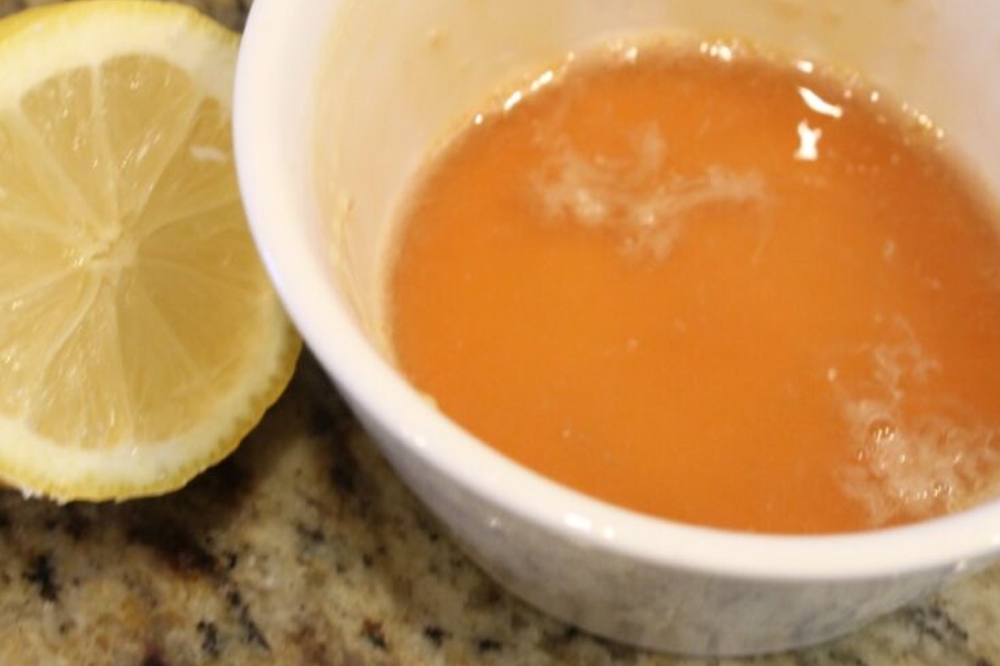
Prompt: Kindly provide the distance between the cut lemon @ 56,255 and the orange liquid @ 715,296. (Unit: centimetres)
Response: about 7.7 centimetres

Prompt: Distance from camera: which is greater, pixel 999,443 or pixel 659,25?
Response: pixel 659,25

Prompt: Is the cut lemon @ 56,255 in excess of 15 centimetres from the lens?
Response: yes

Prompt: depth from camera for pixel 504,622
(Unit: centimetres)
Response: about 24.8 centimetres

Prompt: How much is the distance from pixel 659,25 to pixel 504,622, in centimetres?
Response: about 8.3 centimetres

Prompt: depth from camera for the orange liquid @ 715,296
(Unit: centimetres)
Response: about 25.4 centimetres

